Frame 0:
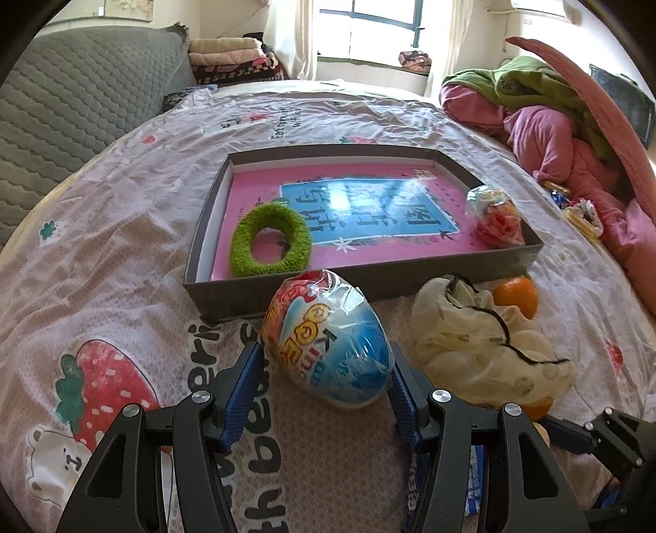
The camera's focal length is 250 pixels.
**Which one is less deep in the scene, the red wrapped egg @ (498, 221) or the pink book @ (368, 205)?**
The red wrapped egg.

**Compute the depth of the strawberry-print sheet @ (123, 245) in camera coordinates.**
~0.191m.

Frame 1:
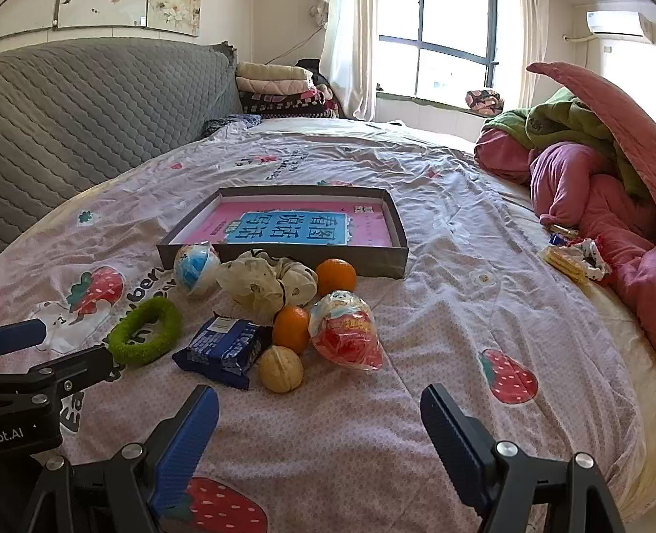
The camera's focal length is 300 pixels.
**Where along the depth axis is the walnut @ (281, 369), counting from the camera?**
~0.202m.

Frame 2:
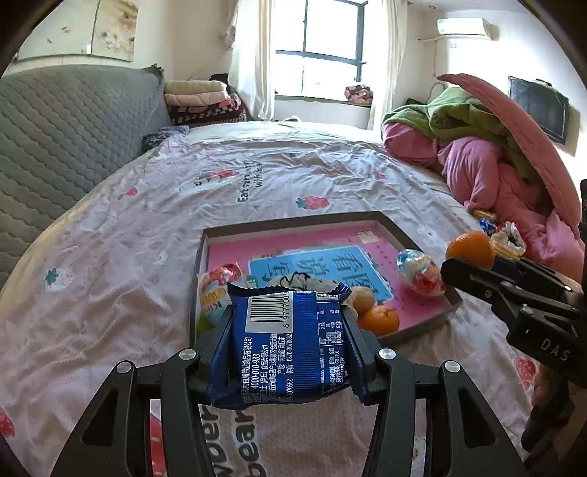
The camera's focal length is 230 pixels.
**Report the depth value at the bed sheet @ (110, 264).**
~0.274m.

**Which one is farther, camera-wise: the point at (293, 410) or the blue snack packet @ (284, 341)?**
The point at (293, 410).

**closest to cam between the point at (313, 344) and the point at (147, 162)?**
The point at (313, 344).

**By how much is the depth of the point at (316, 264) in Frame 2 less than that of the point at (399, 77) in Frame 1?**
2.618m.

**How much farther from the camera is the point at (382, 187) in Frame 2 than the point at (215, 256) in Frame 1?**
0.255m.

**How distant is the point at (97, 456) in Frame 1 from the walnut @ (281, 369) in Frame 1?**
~0.170m.

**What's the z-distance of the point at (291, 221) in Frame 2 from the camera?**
~0.358m.

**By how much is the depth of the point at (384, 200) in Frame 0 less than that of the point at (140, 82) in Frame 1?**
0.594m.

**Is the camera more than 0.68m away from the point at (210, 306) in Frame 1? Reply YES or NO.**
NO.

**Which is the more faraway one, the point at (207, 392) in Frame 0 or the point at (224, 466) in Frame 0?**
The point at (224, 466) in Frame 0.

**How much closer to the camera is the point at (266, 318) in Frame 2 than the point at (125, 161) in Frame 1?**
0.744m.

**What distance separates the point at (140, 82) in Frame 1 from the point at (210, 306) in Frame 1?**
~1.152m.

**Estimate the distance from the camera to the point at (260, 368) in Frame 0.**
~0.111m.

